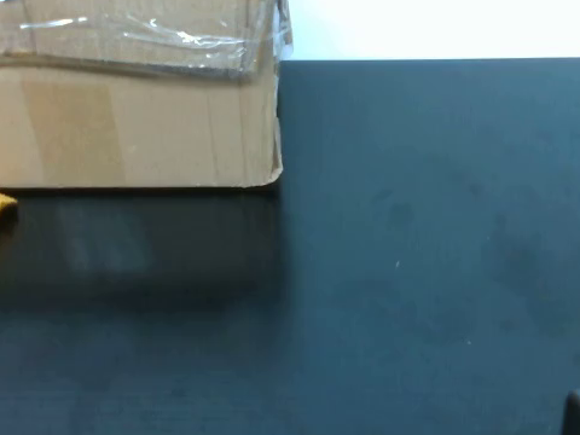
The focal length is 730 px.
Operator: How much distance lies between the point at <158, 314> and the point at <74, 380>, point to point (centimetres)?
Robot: 5.6 centimetres
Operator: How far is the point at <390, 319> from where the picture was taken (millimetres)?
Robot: 401 millimetres
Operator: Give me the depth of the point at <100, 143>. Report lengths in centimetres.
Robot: 46.3 centimetres
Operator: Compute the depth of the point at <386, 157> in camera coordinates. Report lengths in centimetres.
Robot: 51.6 centimetres
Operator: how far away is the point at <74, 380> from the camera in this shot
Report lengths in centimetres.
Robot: 37.4 centimetres
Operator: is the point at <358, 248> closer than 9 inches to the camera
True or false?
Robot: false
